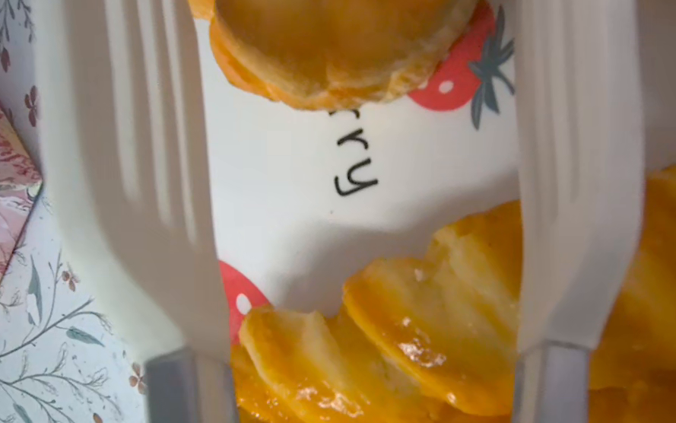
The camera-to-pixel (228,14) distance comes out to 13.8 cm.
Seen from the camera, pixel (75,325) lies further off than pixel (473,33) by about 11.4 cm.
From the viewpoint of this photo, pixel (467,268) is 12.0 cm away.
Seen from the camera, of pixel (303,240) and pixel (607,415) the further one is pixel (303,240).
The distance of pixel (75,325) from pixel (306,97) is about 19.1 cm.
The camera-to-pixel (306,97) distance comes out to 14.6 cm.
